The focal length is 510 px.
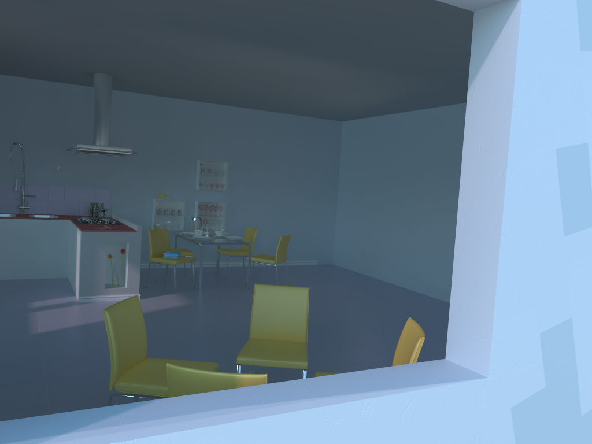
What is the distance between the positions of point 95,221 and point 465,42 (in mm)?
4510

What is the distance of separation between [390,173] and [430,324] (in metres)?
2.92

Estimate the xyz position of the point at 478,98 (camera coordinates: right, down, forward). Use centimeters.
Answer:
(64, -43, 180)

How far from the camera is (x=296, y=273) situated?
784cm

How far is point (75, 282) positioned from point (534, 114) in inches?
204

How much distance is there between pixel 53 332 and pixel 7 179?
10.7ft

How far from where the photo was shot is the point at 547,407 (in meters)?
1.90

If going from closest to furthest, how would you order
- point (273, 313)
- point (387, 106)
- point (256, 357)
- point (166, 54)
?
point (256, 357), point (273, 313), point (166, 54), point (387, 106)

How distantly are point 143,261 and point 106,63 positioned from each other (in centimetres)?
306

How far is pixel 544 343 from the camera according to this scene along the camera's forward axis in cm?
186

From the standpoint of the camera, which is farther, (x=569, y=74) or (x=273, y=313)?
(x=273, y=313)

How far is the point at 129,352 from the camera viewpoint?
8.25 feet

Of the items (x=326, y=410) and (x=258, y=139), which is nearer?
(x=326, y=410)

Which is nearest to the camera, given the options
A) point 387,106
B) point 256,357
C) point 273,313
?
point 256,357

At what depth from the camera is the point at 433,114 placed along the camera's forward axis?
6.91m

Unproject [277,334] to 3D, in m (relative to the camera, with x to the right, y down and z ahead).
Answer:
(-0.11, 0.69, 3.16)

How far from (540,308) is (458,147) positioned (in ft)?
16.1

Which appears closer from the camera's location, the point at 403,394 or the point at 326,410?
the point at 326,410

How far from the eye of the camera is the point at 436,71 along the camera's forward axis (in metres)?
4.90

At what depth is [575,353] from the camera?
6.42 feet

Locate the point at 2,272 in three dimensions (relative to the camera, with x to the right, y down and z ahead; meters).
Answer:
(-3.50, 0.60, 6.12)

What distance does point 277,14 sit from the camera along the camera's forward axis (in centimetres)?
355

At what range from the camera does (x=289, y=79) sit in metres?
5.68
